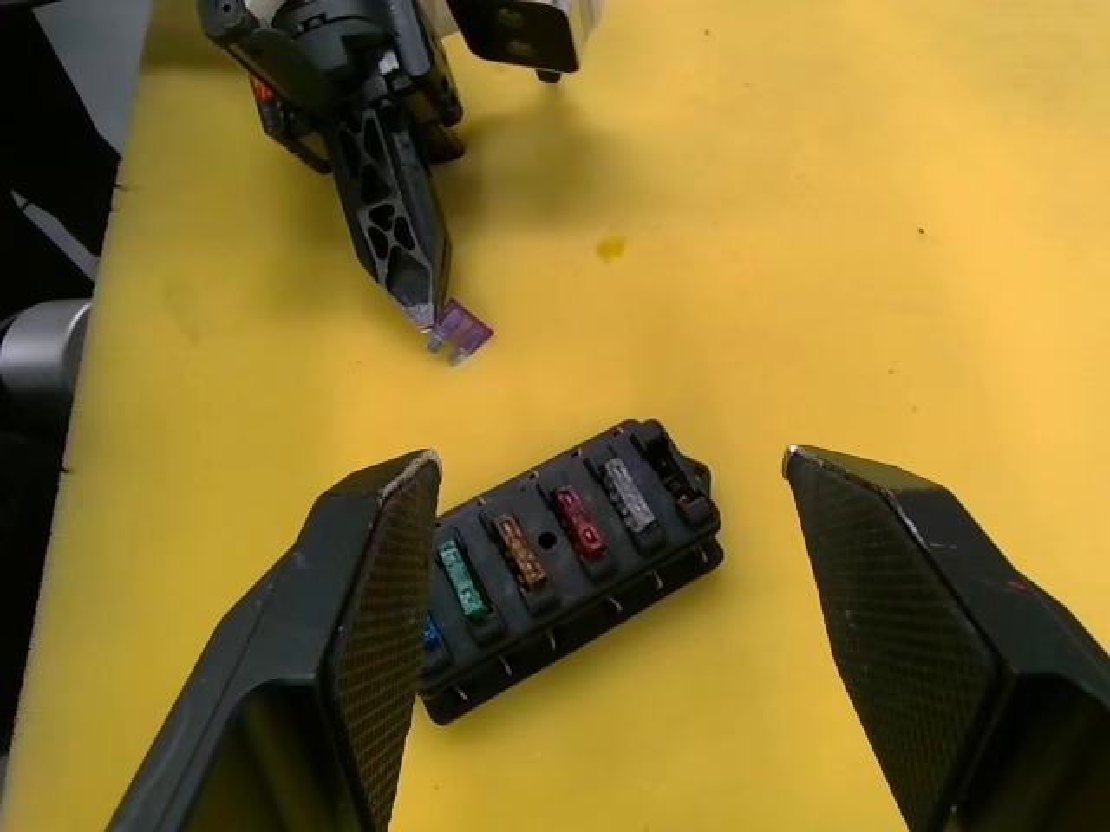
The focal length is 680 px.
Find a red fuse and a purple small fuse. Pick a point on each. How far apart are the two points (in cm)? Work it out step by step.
Red fuse: at (583, 533), depth ≈ 17.7 cm
Purple small fuse: at (457, 328), depth ≈ 22.6 cm
Gap in the image plane ≈ 7.2 cm
Depth gap = 22.6 - 17.7 = 4.9 cm
Distance = √(gap in the image plane² + depth gap²) = √(7.2² + 4.9²) = 8.7 cm
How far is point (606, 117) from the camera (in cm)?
27.1
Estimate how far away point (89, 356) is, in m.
0.221
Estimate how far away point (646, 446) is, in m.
0.189
